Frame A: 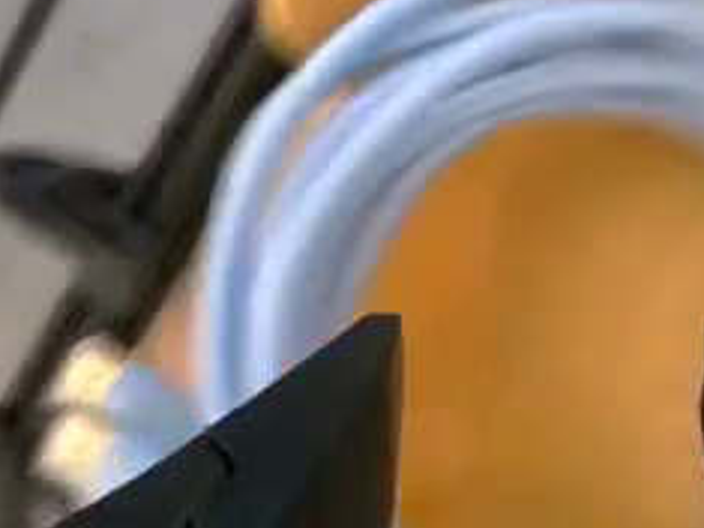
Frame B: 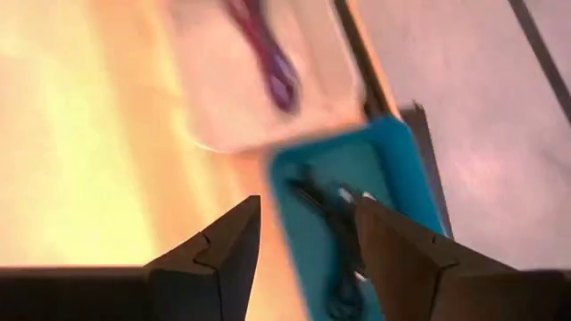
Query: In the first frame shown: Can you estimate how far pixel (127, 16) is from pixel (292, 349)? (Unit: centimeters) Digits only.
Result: 147.6
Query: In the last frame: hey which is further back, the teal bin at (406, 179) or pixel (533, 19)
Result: pixel (533, 19)
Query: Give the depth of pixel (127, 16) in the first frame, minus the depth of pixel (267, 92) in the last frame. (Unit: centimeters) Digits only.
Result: 126.3
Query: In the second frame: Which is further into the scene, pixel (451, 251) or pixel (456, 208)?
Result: pixel (456, 208)
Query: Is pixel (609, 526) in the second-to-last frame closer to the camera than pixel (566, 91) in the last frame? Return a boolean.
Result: true
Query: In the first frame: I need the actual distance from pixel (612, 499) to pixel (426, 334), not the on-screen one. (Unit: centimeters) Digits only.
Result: 5.7
